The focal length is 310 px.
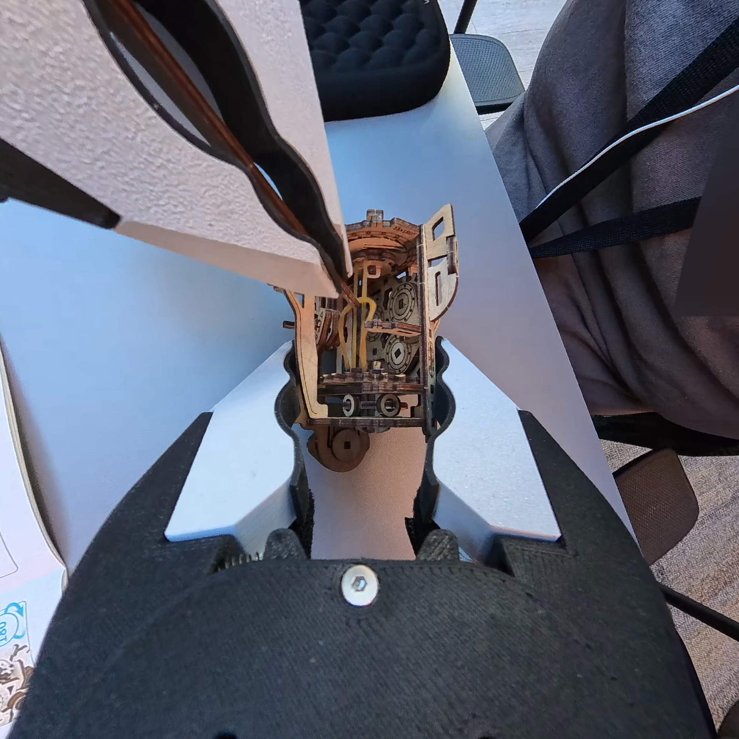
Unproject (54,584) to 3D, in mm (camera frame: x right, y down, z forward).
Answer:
(-139, 95, 136)

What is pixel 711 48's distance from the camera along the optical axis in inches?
5.20

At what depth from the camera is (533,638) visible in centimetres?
4.4

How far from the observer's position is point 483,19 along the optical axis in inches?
46.99

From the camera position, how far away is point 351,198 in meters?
0.192

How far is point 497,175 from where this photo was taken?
0.715 feet

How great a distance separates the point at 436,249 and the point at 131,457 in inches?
6.71

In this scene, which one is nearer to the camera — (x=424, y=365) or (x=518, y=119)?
(x=424, y=365)

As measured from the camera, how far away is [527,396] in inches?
8.00

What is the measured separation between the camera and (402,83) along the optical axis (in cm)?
19.1

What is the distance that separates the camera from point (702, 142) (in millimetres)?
147

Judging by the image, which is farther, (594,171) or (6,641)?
(594,171)

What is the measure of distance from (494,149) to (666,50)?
0.130 meters

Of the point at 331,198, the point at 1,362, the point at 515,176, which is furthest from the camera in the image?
the point at 515,176

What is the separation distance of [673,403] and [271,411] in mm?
293

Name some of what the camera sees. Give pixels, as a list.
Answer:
- yellow rubber band (356,328)
- laser-cut wooden model (372,344)

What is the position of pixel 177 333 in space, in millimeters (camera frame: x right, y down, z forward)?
(-100, -19, 162)

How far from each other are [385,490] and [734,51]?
9.86 inches
